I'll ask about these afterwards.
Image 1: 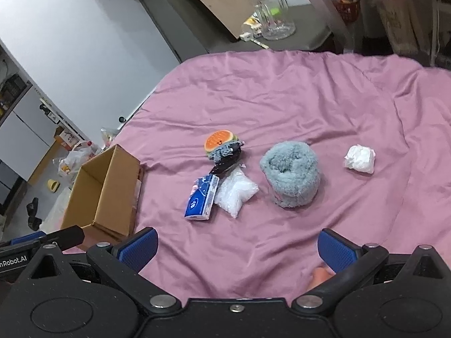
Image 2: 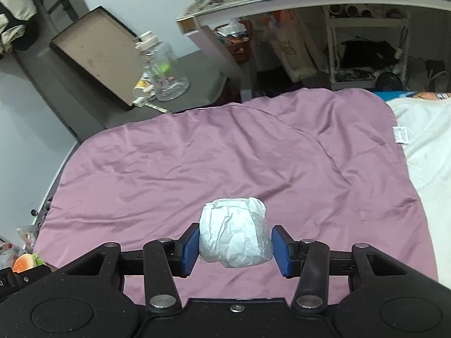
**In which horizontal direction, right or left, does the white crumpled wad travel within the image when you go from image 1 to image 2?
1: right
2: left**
2

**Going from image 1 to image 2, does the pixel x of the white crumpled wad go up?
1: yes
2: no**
2

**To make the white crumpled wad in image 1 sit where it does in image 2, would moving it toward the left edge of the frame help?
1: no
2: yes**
2

